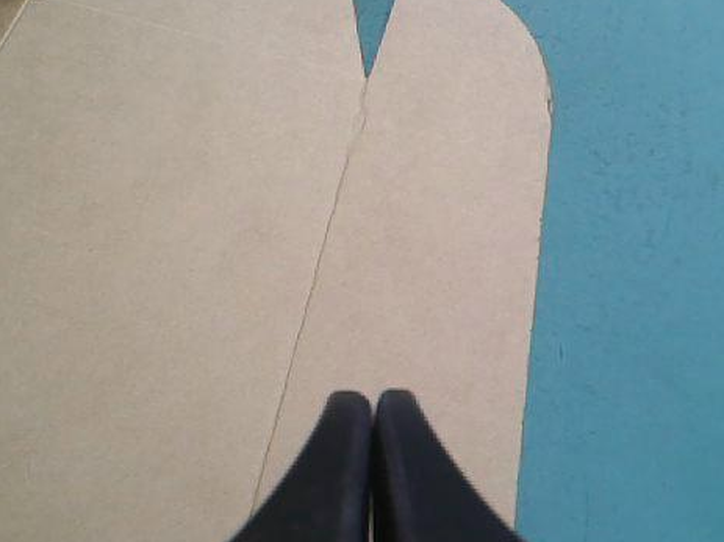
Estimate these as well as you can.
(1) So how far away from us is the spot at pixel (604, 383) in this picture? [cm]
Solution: The depth is 33 cm.
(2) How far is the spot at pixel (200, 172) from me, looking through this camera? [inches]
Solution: Its depth is about 15 in.
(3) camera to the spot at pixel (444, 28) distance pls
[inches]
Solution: Looks like 17 in.
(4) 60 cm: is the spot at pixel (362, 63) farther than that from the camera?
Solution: no
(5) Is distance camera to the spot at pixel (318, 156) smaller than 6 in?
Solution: no
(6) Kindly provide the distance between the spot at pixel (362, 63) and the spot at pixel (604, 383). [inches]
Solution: roughly 8 in
